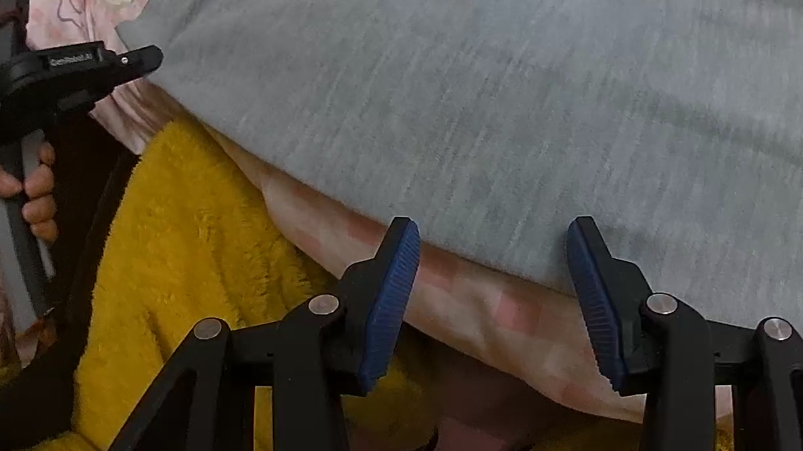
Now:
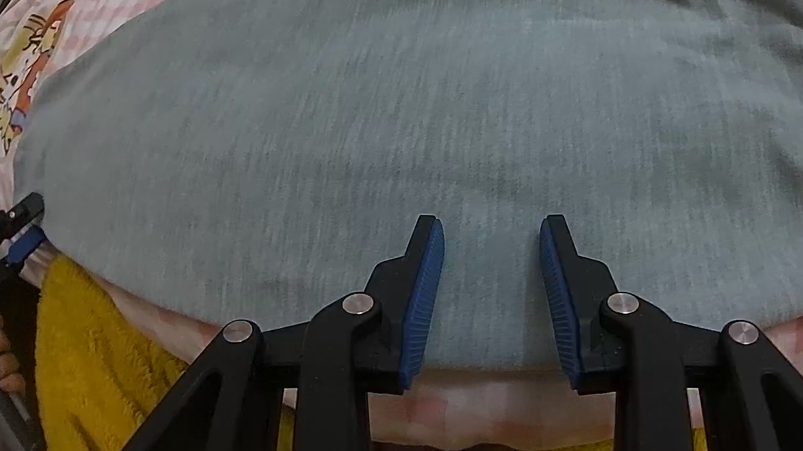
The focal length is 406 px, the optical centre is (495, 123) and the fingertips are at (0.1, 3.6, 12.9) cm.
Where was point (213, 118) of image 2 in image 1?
[525, 18]
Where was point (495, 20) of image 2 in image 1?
out of view
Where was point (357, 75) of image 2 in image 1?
[712, 27]
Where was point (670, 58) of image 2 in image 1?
out of view
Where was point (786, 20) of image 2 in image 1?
out of view
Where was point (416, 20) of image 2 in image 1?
out of view
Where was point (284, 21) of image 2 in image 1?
out of view
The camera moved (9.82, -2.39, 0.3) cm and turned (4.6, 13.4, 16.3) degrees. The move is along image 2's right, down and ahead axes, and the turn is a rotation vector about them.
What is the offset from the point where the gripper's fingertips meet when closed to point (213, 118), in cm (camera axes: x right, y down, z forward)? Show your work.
Match in image 1: (525, 18)
Lens distortion: too large to triangulate
Depth ≈ 16.2 cm
Right of the camera ≈ -13.7 cm
Down from the camera ≈ -0.3 cm
From the fingertips = (right, down, depth) − fingertips = (-13.7, -0.3, 16.2) − (0.1, 3.6, 12.9) = (-13.8, -3.9, 3.3) cm
Is that point where the fingertips would close? no
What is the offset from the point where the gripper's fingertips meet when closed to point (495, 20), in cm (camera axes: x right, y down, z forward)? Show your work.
Match in image 1: out of view, so can't triangulate
Depth ≈ 17.1 cm
Right of the camera ≈ 0.0 cm
Down from the camera ≈ -4.5 cm
From the fingertips = (right, down, depth) − fingertips = (0.0, -4.5, 17.1) − (0.1, 3.6, 12.9) = (-0.1, -8.1, 4.2) cm
Is that point where the fingertips would close? no
